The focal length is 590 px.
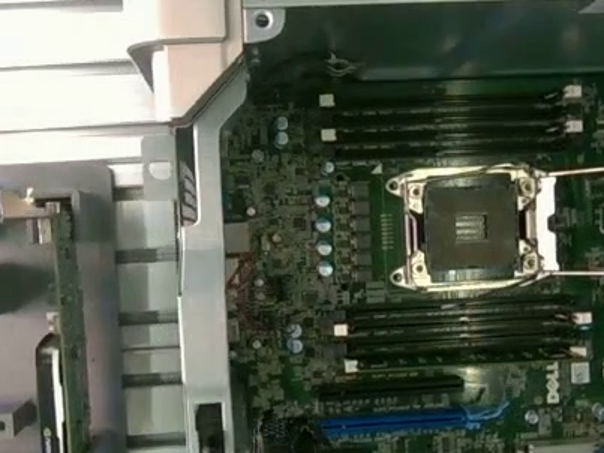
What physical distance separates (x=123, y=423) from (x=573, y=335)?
0.943ft

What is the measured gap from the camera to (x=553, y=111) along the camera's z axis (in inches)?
14.67

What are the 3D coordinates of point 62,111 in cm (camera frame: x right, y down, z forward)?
(-15.2, -7.3, 36.7)

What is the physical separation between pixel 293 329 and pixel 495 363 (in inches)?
5.13

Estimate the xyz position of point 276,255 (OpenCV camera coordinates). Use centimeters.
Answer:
(-1.6, 1.8, 35.8)

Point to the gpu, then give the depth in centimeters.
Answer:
[63,327], 28.8 centimeters

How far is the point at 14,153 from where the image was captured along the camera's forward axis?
14.33 inches

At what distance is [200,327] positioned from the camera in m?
0.205

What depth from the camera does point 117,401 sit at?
0.363 m

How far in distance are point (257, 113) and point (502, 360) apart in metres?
0.214

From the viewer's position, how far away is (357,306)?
36.1 centimetres

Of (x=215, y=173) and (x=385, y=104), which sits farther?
(x=385, y=104)

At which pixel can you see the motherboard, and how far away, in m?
[460,266], 0.369 m

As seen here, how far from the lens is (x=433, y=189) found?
0.367 metres

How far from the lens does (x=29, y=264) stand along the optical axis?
0.359m

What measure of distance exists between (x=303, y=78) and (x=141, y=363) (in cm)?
20.2

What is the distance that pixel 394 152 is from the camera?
366 millimetres

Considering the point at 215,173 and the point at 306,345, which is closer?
the point at 215,173
